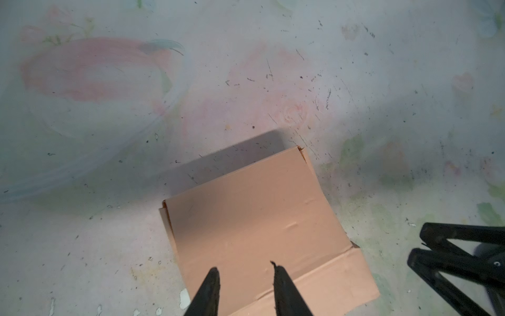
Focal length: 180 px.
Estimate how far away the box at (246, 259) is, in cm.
15.4
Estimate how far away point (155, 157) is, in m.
0.208
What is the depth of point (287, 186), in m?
0.169
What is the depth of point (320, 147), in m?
0.233
